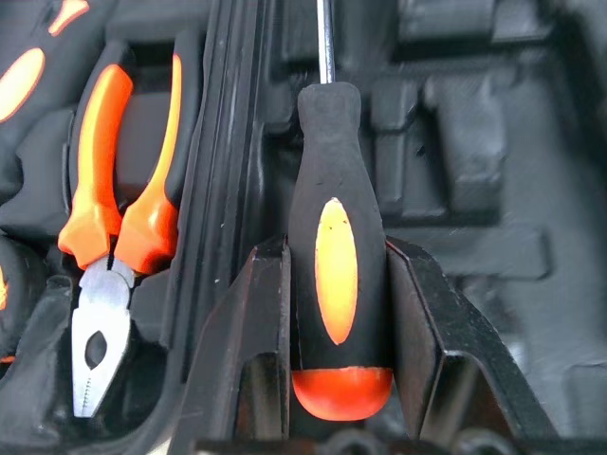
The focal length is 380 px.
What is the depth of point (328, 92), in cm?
10.1
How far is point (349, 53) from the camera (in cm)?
15.5
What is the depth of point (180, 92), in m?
0.143
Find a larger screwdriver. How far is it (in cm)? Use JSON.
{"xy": [342, 373], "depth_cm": 7.2}
